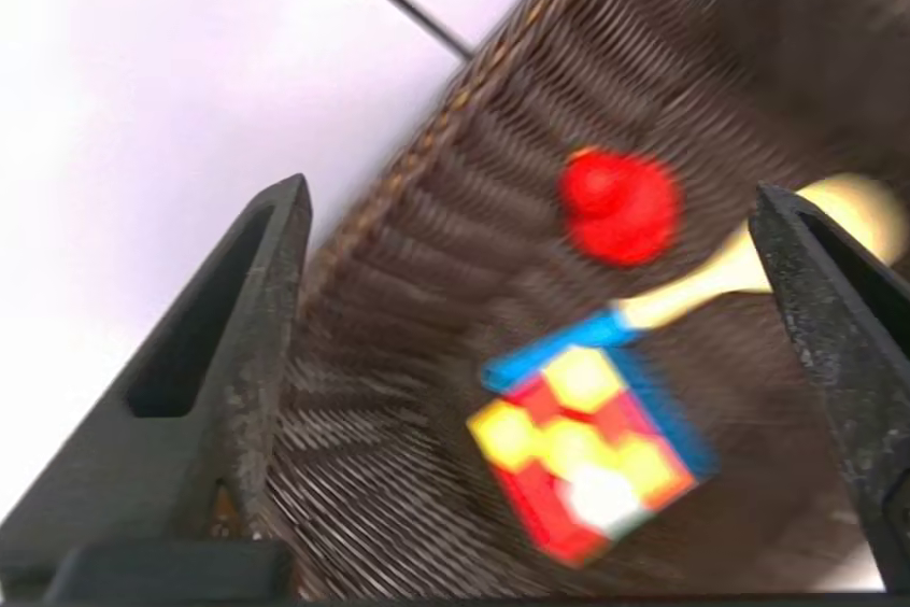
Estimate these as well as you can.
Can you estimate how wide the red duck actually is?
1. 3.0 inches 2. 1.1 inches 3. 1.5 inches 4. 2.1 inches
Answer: 4
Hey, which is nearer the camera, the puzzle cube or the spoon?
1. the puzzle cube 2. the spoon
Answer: 1
